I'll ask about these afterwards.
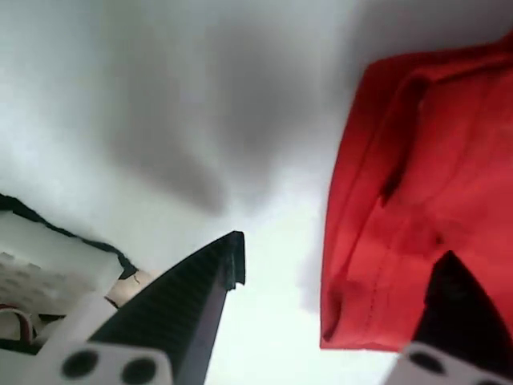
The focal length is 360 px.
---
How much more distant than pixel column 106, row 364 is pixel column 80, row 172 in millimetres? 58 millimetres
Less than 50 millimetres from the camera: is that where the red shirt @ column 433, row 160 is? No
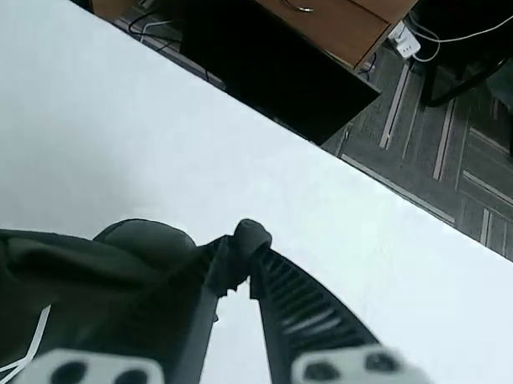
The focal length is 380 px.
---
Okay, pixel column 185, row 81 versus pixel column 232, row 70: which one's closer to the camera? Pixel column 185, row 81
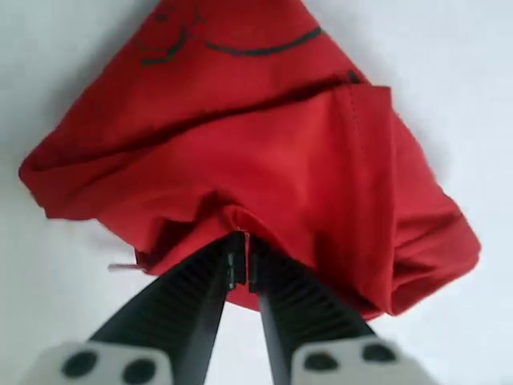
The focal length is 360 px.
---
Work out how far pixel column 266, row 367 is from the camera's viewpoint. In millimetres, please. 215 millimetres
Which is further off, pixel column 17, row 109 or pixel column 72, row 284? Pixel column 72, row 284
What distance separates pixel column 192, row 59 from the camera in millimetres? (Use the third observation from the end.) 103 millimetres
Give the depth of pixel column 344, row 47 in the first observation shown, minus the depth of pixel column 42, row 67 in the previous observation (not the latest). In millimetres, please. -218 millimetres
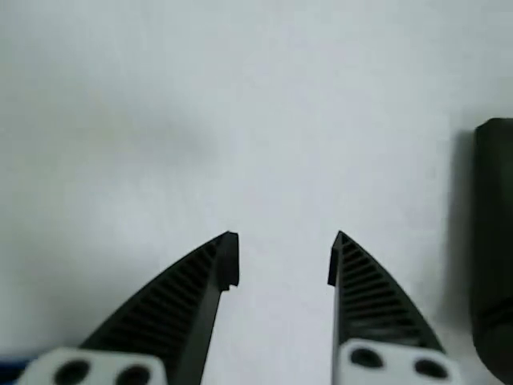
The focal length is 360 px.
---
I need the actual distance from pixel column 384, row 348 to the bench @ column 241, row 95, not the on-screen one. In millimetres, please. 141 millimetres
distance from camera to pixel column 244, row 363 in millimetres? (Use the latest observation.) 228 millimetres
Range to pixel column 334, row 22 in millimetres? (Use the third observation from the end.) 1028 millimetres
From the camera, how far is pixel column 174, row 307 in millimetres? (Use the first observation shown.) 93 millimetres
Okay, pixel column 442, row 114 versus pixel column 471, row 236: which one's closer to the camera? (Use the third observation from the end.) Pixel column 471, row 236
